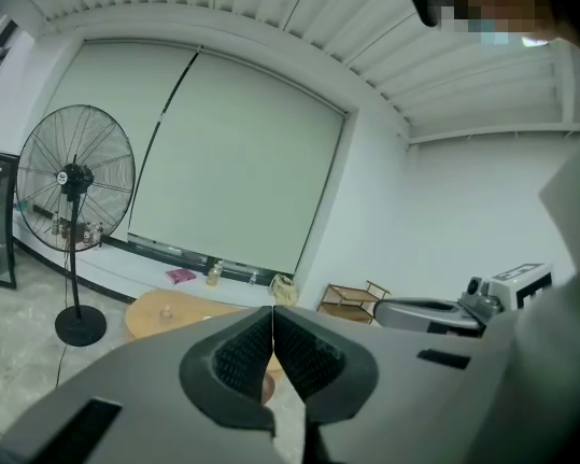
<question>I'm trying to figure out if the table at pixel [149, 317] or pixel [140, 127] is closer to the camera. Which?</question>
<answer>the table at pixel [149, 317]</answer>
<question>What's the z-distance of pixel [280, 173] from the camera?</question>
<answer>5 feet</answer>
<question>Distance of pixel [251, 304] from camera < 6 feet?</question>
<answer>yes</answer>
<question>Is pixel [201, 259] or pixel [180, 196] the nearer one?</question>
<answer>pixel [180, 196]</answer>
<question>Tell me how far into the scene pixel [337, 122] sits, measured from the camera.</question>
<answer>6 feet</answer>
<question>What's the camera depth reading for pixel [383, 125]?</question>
<answer>6 feet</answer>
